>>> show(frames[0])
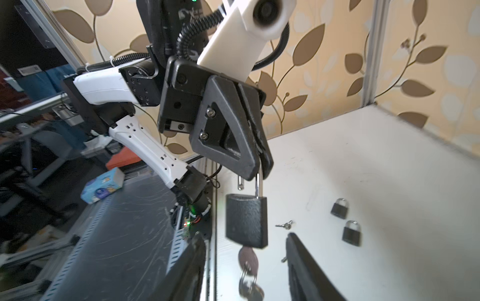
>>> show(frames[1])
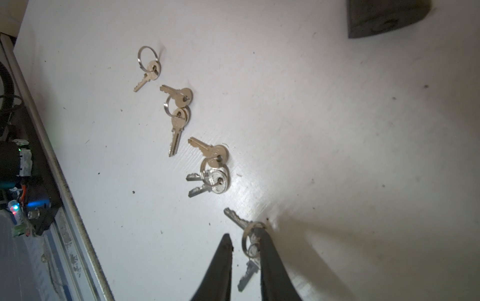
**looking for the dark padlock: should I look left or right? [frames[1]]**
right

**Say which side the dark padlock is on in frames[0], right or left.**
right

